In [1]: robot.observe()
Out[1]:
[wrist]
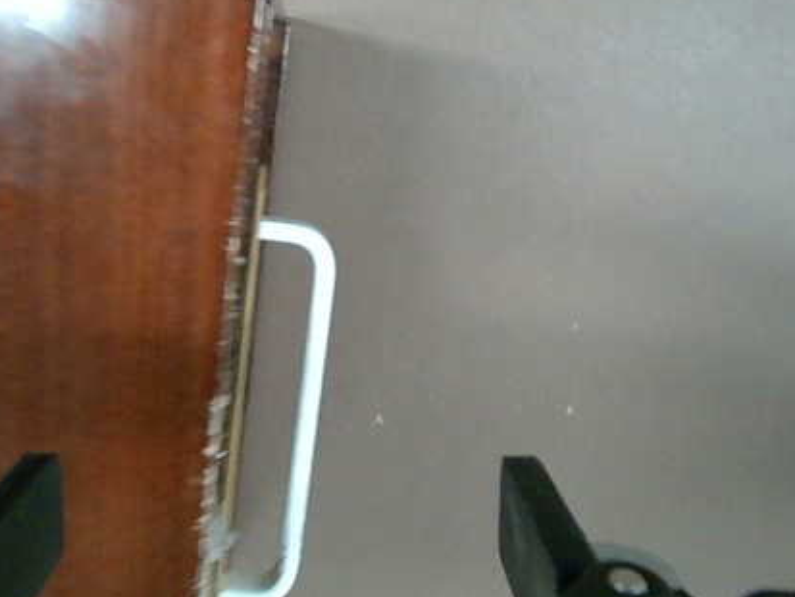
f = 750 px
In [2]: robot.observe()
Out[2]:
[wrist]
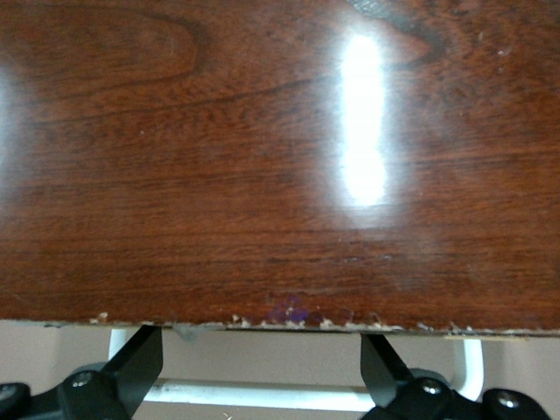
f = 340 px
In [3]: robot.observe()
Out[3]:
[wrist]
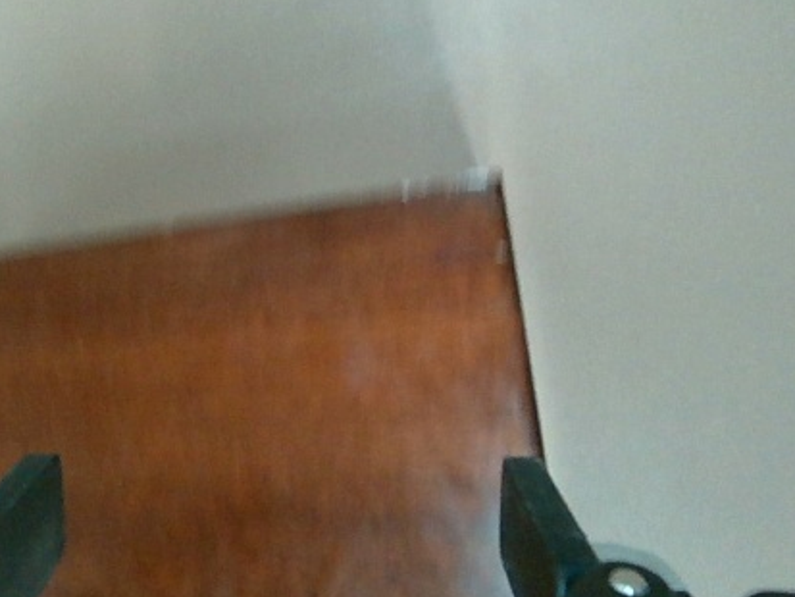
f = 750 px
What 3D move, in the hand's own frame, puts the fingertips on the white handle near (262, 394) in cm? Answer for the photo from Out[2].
Right 0.1 cm, then down 1.9 cm, then back 1.3 cm
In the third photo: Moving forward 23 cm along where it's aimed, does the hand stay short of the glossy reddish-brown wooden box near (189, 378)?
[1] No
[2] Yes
1
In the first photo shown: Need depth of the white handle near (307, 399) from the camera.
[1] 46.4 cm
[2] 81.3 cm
1
